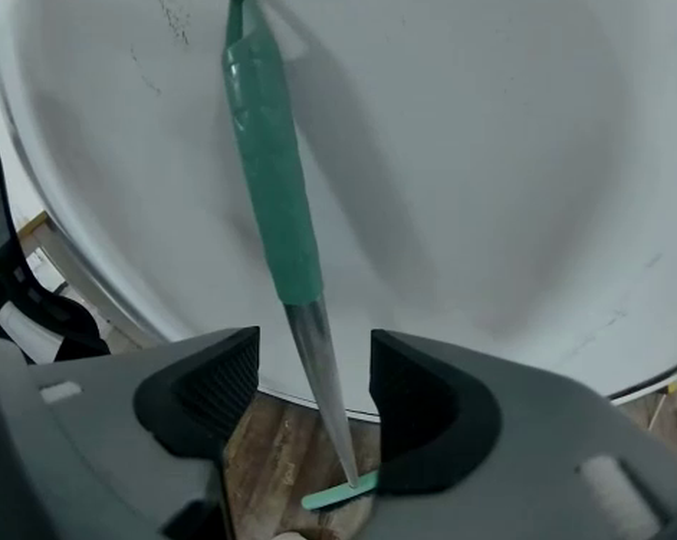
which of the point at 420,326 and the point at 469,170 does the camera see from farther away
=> The point at 420,326.
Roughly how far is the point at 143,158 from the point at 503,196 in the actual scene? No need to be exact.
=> 19 centimeters.
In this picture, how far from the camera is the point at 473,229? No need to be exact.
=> 8 centimeters.
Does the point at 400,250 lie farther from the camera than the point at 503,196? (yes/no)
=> Yes.
